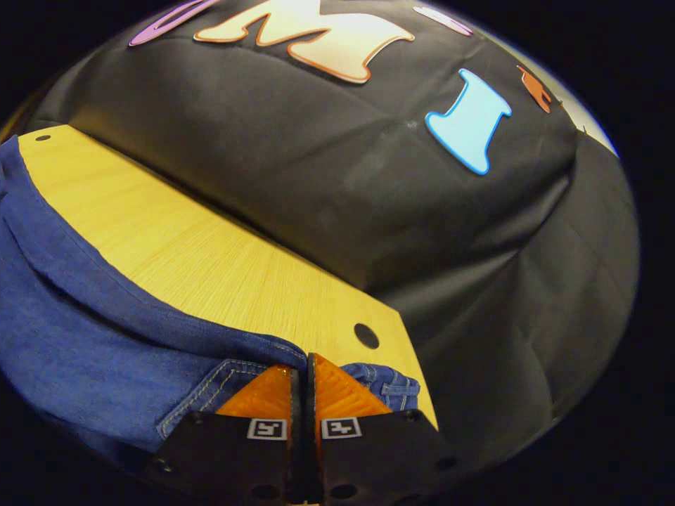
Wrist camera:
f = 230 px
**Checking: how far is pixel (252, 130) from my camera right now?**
28.1 centimeters or so.

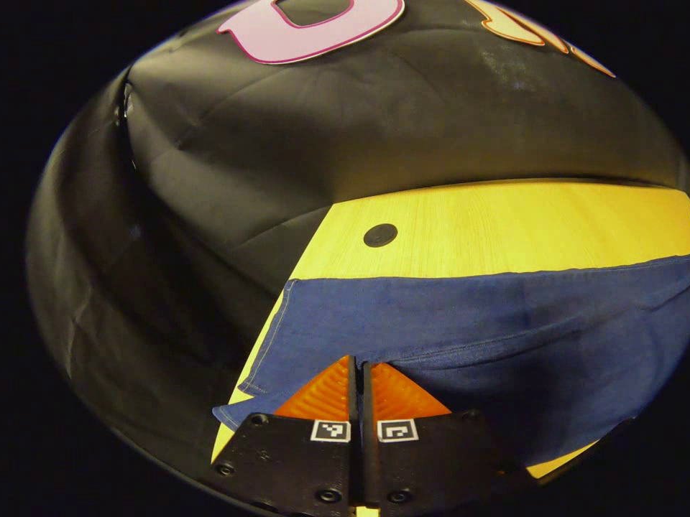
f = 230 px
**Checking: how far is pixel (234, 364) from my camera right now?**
49.9 centimeters or so.

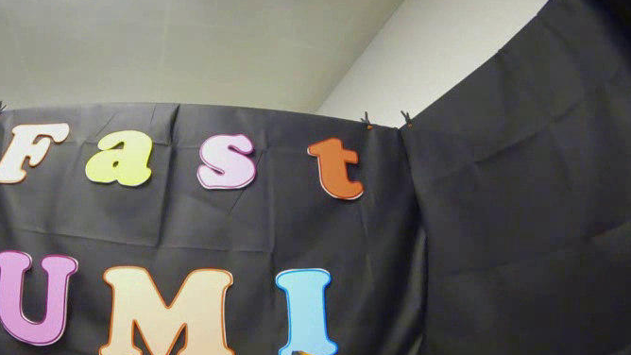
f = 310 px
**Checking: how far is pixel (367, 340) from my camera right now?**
64.5 centimeters or so.

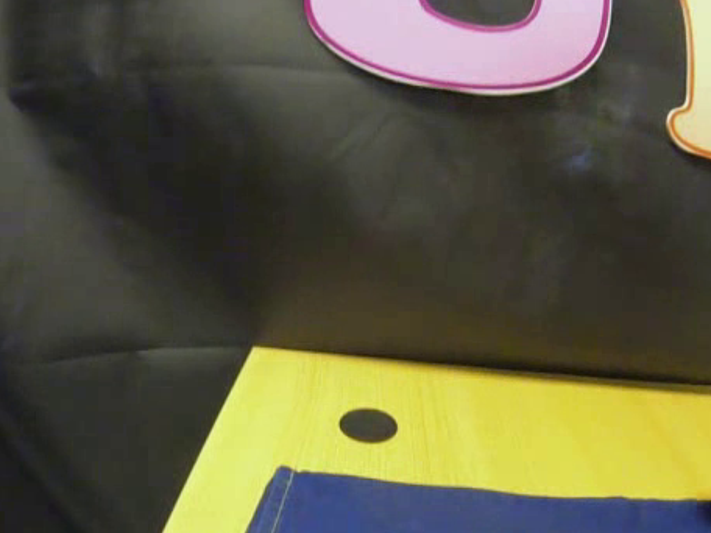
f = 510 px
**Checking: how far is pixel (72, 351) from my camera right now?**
48.5 centimeters or so.

